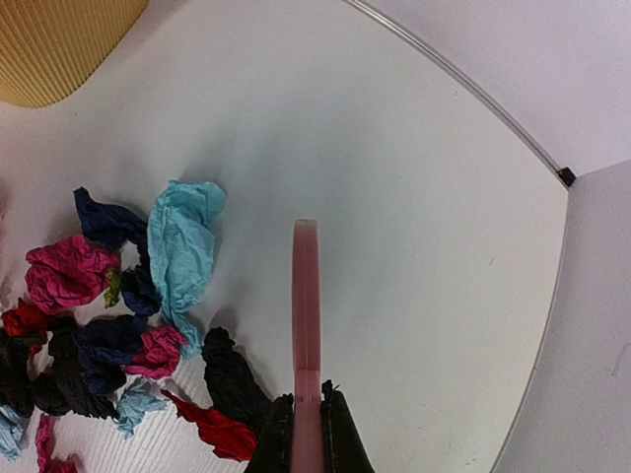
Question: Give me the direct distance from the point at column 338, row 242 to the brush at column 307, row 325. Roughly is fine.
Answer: Approximately 18 cm.

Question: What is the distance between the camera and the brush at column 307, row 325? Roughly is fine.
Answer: Approximately 11 cm.

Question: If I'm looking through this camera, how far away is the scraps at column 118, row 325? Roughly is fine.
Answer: Approximately 22 cm.

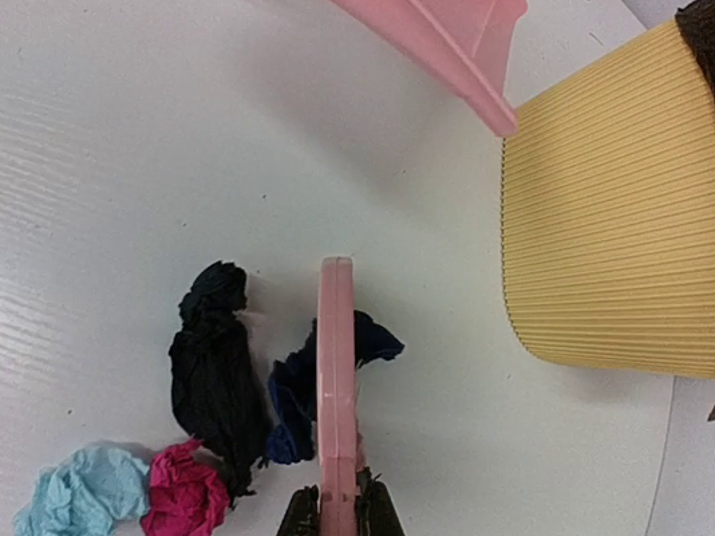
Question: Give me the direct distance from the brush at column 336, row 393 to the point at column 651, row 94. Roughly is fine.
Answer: Approximately 22 cm.

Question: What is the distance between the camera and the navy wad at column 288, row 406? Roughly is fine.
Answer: Approximately 19 cm.

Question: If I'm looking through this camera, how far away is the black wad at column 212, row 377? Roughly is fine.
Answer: Approximately 19 cm.

